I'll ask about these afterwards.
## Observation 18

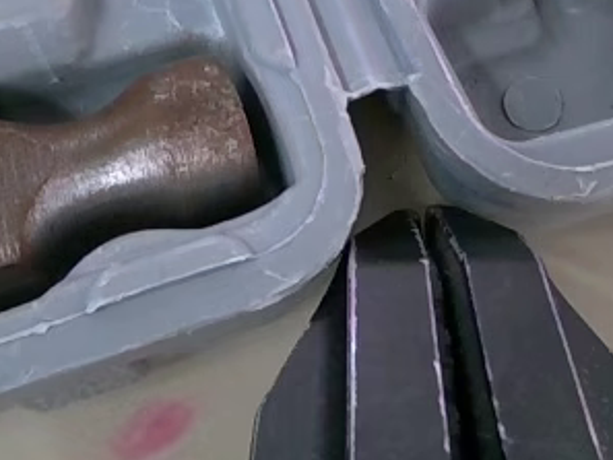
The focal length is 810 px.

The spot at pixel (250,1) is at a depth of 9 cm.
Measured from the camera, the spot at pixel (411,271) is 8 cm away.
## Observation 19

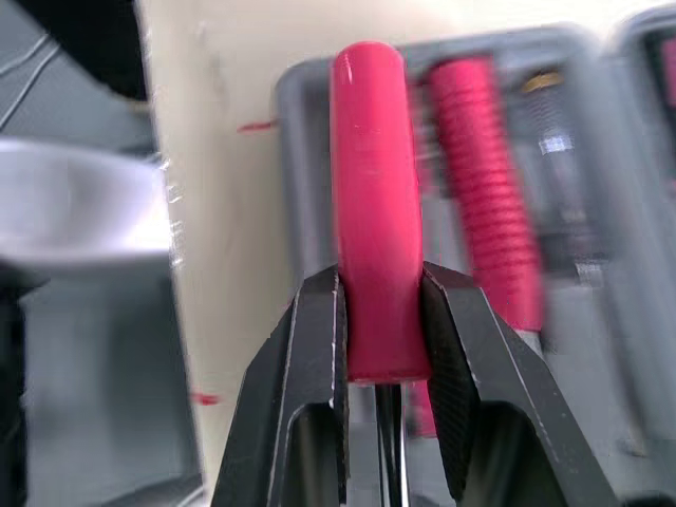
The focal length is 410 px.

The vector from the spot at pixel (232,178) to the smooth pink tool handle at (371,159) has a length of 9 cm.
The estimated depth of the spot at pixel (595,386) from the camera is 13 cm.
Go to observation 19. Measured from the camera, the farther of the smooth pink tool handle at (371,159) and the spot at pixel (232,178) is the spot at pixel (232,178).
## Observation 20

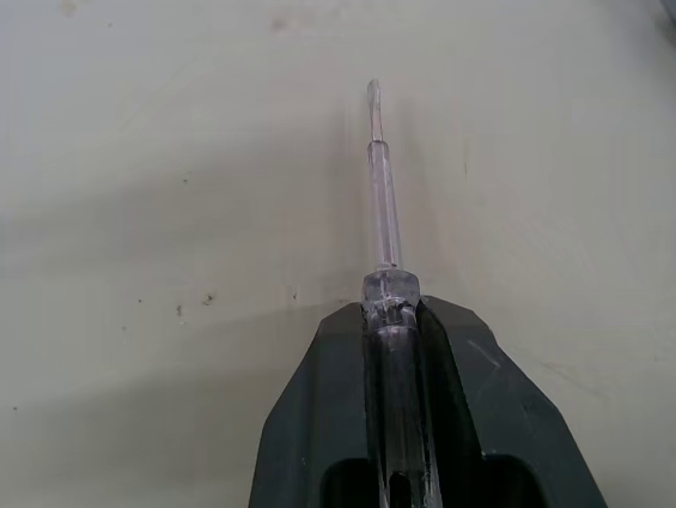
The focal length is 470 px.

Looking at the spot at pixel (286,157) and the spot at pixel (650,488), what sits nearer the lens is the spot at pixel (650,488).
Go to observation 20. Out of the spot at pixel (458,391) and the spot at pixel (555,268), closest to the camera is the spot at pixel (458,391).
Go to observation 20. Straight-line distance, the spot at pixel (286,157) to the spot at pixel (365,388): 9 cm.
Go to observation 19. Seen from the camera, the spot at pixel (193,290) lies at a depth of 16 cm.
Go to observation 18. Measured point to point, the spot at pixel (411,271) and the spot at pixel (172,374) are 4 cm apart.
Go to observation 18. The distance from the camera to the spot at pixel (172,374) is 10 cm.
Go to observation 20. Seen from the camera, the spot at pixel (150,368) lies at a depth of 11 cm.
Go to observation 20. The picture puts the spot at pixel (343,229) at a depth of 13 cm.
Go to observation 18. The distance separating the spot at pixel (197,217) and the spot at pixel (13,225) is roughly 2 cm.
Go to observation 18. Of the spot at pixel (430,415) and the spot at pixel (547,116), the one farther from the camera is the spot at pixel (547,116).
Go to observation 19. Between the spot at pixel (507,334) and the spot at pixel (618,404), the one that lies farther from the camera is the spot at pixel (618,404).
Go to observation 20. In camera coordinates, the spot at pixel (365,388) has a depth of 7 cm.
